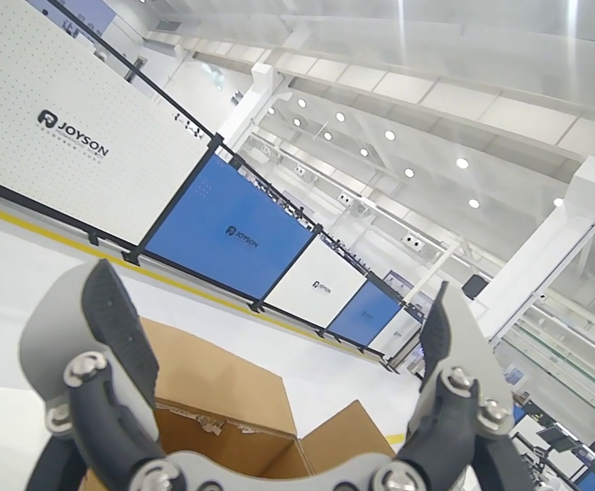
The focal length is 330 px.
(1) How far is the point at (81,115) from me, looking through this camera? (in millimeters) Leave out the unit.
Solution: 1931
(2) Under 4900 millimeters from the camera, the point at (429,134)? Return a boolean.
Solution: false
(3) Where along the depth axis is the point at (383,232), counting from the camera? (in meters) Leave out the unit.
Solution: 10.727
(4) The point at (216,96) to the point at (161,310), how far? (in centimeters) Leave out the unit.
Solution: 1167.5
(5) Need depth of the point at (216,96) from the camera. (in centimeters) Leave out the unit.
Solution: 1209.7
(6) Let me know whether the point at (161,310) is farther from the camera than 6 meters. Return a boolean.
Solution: false
